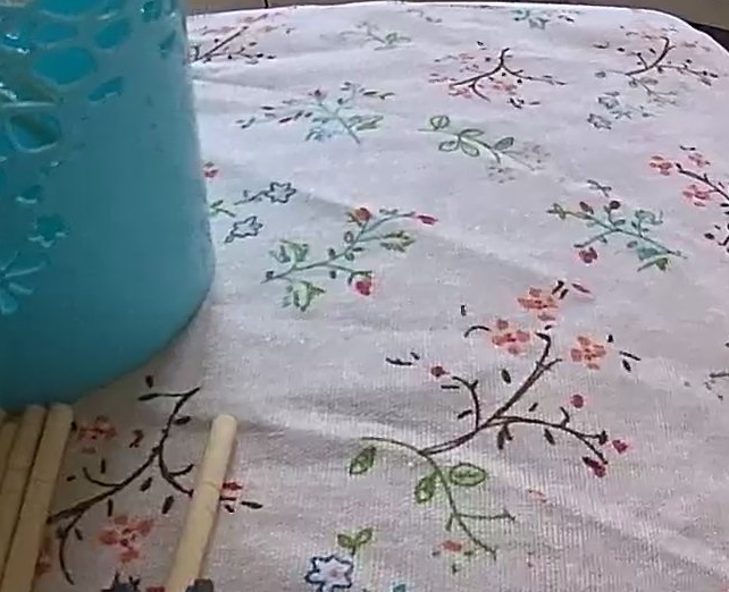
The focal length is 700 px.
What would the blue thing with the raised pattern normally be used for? It looks like a container, which is normally used for holding or storing things.
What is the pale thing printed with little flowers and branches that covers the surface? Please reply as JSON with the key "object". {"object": "tablecloth"}
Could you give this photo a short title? Wooden sticks on floral cloth
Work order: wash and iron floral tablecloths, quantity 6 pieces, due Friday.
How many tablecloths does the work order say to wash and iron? The work order calls for 6 pieces.
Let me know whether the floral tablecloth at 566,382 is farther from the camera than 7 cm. yes
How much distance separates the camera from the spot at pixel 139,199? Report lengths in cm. 14.1 cm
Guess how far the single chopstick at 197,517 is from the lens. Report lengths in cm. 13.1 cm
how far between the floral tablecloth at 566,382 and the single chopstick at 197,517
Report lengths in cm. 9.0 cm
